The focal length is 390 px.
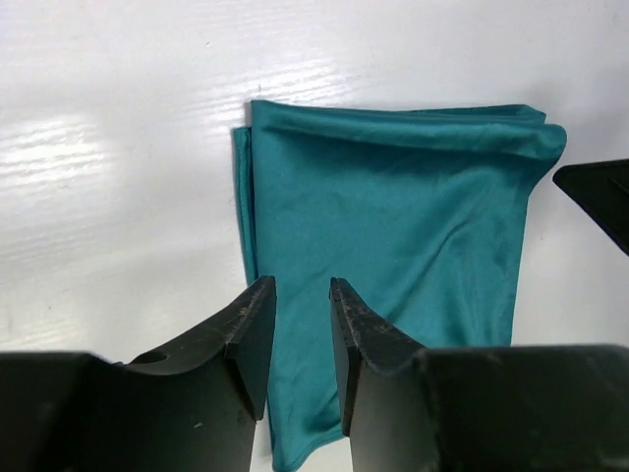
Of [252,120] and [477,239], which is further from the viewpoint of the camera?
[477,239]

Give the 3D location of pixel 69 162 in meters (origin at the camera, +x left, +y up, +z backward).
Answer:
(0.122, 0.039, -0.188)

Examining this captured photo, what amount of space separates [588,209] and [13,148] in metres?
0.33

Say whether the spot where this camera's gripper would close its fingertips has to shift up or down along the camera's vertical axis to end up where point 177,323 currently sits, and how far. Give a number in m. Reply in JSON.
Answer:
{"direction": "down", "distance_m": 0.032}

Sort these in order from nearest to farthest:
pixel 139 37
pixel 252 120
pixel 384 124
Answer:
pixel 139 37 < pixel 252 120 < pixel 384 124

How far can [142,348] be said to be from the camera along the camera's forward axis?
0.22 metres

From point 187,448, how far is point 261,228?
181mm

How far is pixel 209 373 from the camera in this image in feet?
0.20

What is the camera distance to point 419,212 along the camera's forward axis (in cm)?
28.1

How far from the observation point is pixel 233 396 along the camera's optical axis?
0.247ft

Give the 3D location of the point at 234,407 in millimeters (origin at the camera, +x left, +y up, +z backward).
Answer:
(17, -33, -76)

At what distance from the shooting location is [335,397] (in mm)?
283

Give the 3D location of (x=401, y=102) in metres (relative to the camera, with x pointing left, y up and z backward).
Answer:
(-0.057, 0.093, -0.258)

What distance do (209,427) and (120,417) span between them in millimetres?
24

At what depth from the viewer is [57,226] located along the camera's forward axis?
0.629 ft

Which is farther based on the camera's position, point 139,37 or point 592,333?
point 592,333

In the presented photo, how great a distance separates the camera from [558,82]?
12.39 inches

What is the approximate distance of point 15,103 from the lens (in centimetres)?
17.4

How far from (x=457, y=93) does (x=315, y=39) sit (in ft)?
0.38

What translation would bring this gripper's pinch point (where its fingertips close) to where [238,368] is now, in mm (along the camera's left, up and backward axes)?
(10, -10, 71)

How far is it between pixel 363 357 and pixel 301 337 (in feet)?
0.64

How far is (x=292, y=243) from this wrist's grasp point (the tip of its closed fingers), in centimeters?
9.8

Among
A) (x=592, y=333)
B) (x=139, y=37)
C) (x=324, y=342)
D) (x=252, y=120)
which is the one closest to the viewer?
(x=139, y=37)

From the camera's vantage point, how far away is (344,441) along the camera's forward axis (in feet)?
0.27

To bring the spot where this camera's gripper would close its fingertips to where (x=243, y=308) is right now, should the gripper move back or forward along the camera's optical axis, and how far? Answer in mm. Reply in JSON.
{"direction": "back", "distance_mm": 43}

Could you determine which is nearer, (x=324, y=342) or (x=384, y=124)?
(x=384, y=124)

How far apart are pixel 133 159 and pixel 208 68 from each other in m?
0.06
